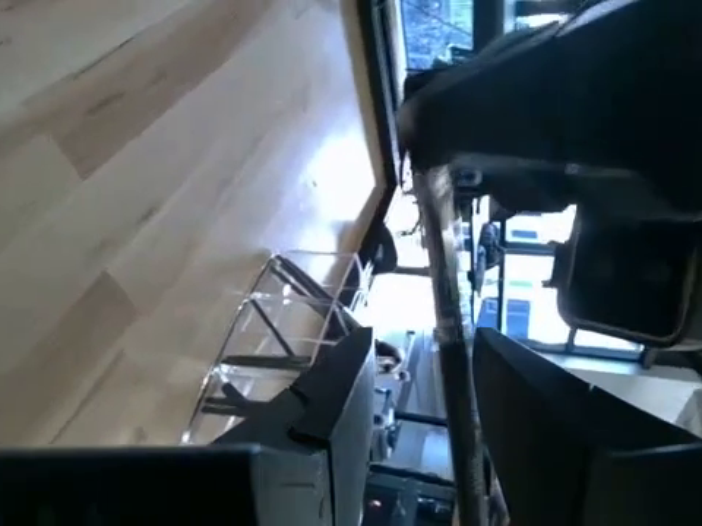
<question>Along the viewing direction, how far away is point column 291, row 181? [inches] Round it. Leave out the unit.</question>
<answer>18</answer>
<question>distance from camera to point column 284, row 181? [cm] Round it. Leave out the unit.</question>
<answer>45</answer>
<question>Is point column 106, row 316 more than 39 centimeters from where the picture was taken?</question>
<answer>no</answer>
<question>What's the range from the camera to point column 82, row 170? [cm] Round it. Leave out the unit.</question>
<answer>25</answer>
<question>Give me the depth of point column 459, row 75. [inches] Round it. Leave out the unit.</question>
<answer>4</answer>
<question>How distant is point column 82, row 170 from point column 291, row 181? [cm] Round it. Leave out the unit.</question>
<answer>23</answer>
